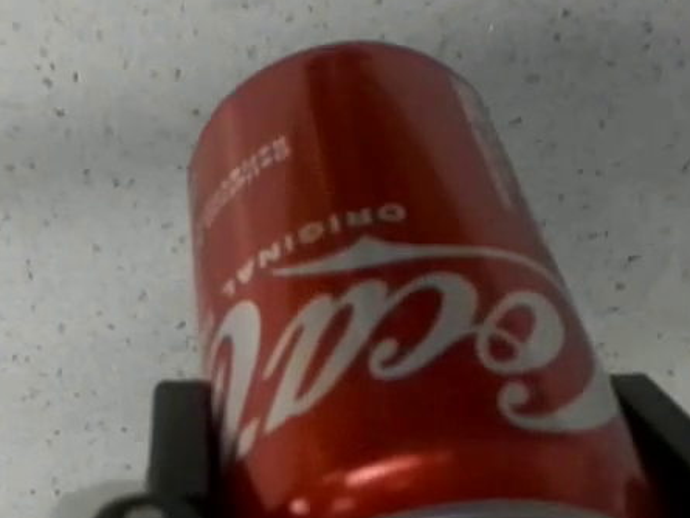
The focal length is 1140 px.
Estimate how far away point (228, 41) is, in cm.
32.8
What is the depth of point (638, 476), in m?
0.135
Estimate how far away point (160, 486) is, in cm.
13.3
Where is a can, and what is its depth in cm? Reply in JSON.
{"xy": [438, 490], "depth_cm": 12.3}
